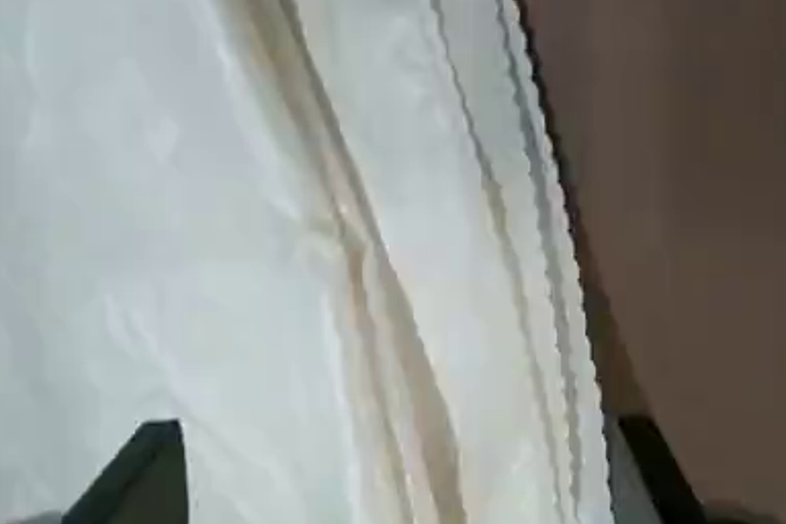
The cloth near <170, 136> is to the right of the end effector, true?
no
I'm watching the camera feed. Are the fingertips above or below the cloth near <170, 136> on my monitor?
below
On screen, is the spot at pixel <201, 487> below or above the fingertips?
below
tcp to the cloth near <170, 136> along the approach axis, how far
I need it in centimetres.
11.8 centimetres
